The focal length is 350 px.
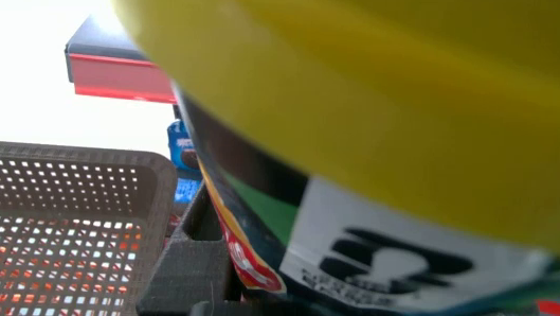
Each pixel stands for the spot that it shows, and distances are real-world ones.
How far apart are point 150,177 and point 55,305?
135mm

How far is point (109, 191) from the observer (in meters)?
0.326

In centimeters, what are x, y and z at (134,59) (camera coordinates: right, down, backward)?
(-13.6, -9.2, -32.5)

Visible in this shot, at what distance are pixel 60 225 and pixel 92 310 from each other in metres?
0.089

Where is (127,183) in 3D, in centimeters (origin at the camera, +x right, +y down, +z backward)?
(-14.1, 2.4, -32.1)

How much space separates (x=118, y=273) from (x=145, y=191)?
0.077 meters

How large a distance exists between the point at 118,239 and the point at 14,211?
10.4cm

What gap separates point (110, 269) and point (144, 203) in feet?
0.217

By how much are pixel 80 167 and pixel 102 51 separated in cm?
10.8

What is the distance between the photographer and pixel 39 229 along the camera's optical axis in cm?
33.1

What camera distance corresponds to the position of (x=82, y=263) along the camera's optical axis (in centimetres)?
32.2

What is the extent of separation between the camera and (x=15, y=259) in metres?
0.315

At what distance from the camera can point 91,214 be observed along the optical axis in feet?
1.115

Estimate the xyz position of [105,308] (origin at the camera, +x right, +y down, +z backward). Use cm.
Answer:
(-15.3, 13.1, -30.5)

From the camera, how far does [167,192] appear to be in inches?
12.07

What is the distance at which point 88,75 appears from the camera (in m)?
0.327

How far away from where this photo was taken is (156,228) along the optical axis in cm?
28.4

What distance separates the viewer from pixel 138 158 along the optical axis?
1.037ft
